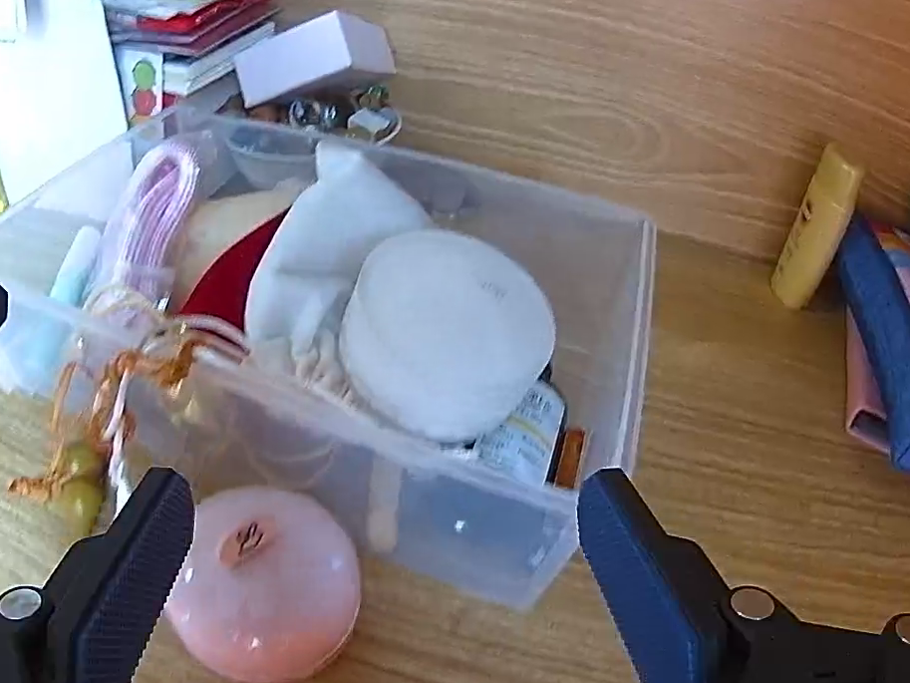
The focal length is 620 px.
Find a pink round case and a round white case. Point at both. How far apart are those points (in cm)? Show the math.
Pink round case: at (273, 587), depth ≈ 15.5 cm
Round white case: at (453, 338), depth ≈ 18.0 cm
Gap in the image plane ≈ 8.4 cm
Depth gap = 18.0 - 15.5 = 2.5 cm
Total distance = sqrt(gap in the image plane^2 + depth gap^2) = sqrt(8.4^2 + 2.5^2) = 8.8 cm
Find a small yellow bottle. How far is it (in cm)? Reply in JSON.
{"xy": [816, 228], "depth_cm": 28.8}
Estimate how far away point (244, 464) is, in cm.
19.8
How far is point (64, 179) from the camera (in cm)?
25.2
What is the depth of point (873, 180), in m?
0.296
